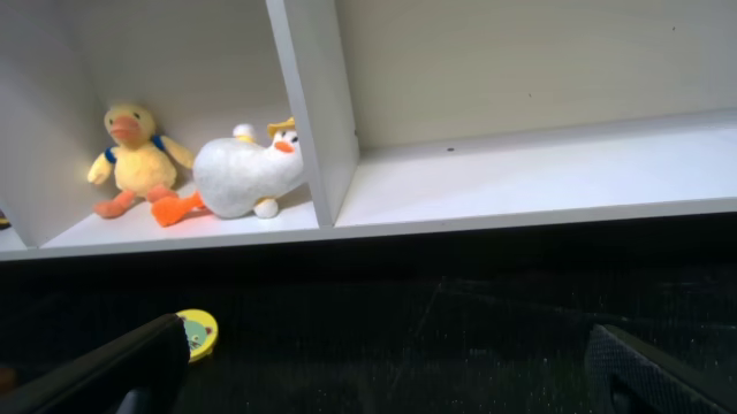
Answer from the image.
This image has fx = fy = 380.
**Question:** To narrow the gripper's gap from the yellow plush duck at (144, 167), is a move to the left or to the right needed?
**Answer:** left

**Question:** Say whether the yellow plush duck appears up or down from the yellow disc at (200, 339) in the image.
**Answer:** up

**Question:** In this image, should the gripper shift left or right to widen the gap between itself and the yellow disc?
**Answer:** right

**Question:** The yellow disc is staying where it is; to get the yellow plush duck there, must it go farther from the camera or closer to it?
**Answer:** closer

